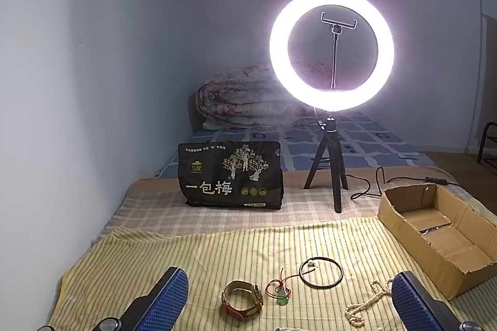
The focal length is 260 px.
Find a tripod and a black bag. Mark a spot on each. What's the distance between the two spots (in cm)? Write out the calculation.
Tripod: at (329, 143), depth ≈ 55.3 cm
Black bag: at (226, 173), depth ≈ 55.4 cm
Difference in the image plane ≈ 23.4 cm
Depth difference = 55.4 − 55.3 = 0.1 cm
Distance = √(difference in the image plane² + depth difference²) = √(23.4² + 0.1²) = 23.4 cm
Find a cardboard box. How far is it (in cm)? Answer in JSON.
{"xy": [458, 248], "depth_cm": 42.1}
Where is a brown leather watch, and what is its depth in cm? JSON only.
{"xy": [236, 286], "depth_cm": 37.0}
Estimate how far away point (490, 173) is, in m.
1.576
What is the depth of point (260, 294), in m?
0.352
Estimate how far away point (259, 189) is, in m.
0.554
